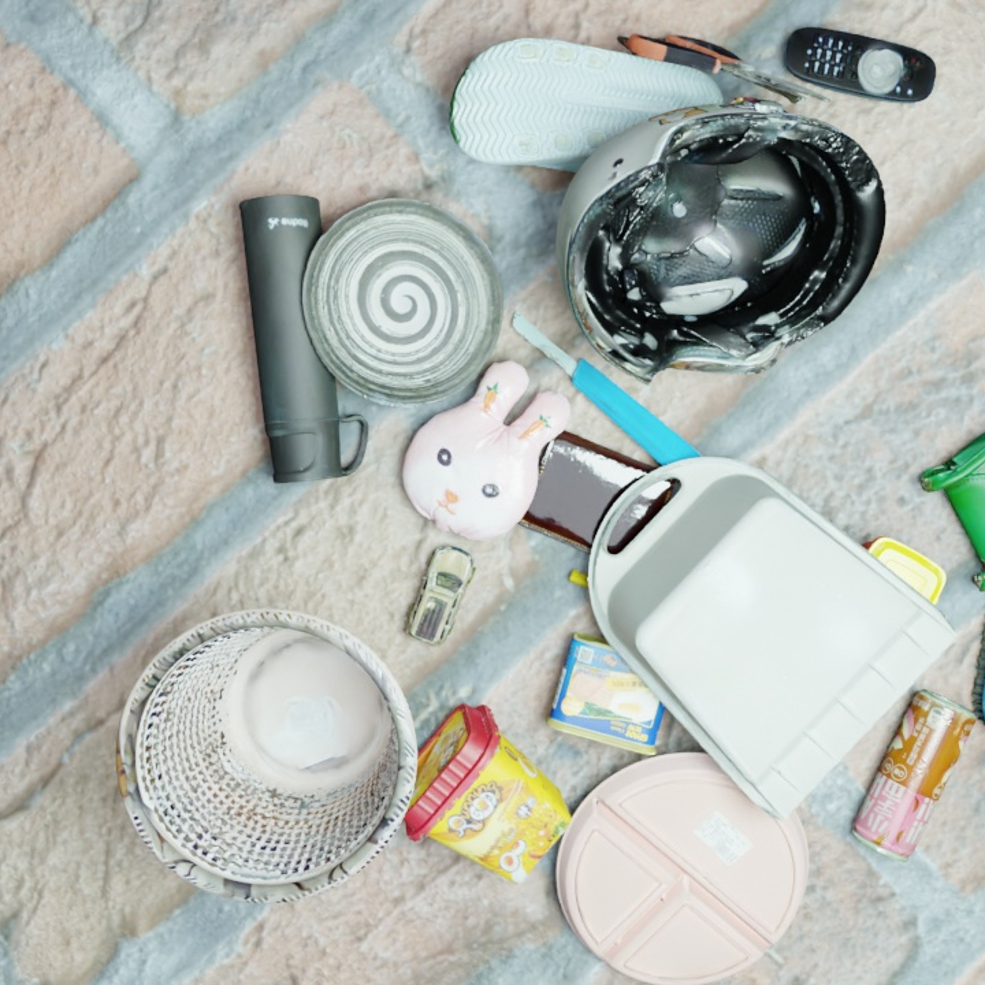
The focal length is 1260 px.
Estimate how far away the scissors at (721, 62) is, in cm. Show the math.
Edges: (620, 35), (827, 98)
Actual size across the line of sight ≈ 17.7 cm
Size in the image = √((827 − 620)² + (98 − 35)²) = 216 px
Distance = focal length × actual size / size in the image = 1260 × 17.7 / 216 = 103.2 cm
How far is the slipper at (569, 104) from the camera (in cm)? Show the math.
Edges: (458, 78), (721, 102)
Actual size across the line of sight ≈ 22.9 cm
Size in the image = √((721 − 458)² + (102 − 78)²) = 264 px
Distance = focal length × actual size / size in the image = 1260 × 22.9 / 264 = 109.3 cm
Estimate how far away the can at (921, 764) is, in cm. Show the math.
Edges: (949, 699), (878, 851)
Actual size across the line of sight ≈ 15.1 cm
Size in the image = √((949 − 878)² + (851 − 699)²) = 168 px
Distance = focal length × actual size / size in the image = 1260 × 15.1 / 168 = 113.2 cm
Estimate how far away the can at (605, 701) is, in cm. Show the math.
Edges: (559, 679), (664, 709)
Actual size across the line of sight ≈ 9.7 cm
Size in the image = √((664 − 559)² + (709 − 679)²) = 109 px
Distance = focal length × actual size / size in the image = 1260 × 9.7 / 109 = 112.1 cm
